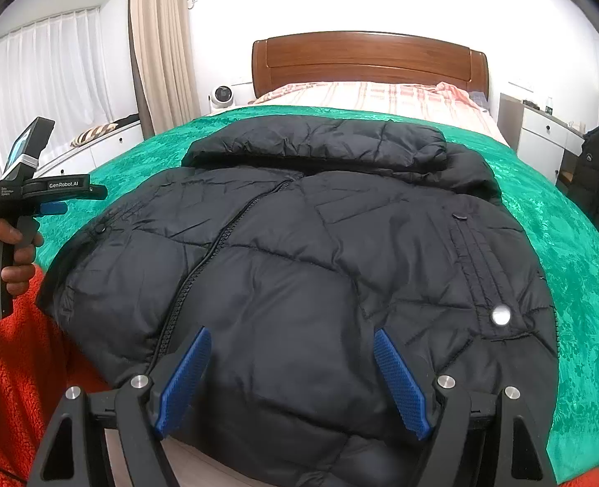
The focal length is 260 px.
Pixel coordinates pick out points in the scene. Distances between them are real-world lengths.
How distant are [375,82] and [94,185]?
5.839 ft

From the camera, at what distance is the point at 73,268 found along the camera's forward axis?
20.1 centimetres

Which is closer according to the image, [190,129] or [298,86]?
[190,129]

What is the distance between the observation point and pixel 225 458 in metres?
0.093

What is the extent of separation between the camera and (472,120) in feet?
3.705

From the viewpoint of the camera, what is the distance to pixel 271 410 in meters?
0.100

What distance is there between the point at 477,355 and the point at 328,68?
6.779 ft

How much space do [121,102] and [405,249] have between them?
288.9 cm

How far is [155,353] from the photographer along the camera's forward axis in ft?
0.459

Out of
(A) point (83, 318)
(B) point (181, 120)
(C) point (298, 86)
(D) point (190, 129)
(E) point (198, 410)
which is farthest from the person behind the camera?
(B) point (181, 120)

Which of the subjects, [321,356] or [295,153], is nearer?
[321,356]

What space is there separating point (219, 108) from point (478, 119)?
206.3cm

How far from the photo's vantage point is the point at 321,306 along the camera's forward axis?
0.136 m

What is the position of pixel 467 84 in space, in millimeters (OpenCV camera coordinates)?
(1223, -1175, 1286)

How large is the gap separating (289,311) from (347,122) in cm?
36.3

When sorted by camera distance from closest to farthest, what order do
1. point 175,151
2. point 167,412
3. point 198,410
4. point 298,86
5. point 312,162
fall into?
point 167,412 < point 198,410 < point 312,162 < point 175,151 < point 298,86

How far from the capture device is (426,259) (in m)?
0.160

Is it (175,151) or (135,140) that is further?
(135,140)

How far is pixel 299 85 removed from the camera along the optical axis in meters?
1.677

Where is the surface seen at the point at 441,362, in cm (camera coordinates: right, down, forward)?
(7.3, 6.0, 10.6)

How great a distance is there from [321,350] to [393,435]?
0.194 feet

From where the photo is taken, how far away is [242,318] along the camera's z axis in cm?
13.5

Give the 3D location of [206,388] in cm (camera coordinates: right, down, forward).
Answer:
(-4.8, 7.4, 11.1)
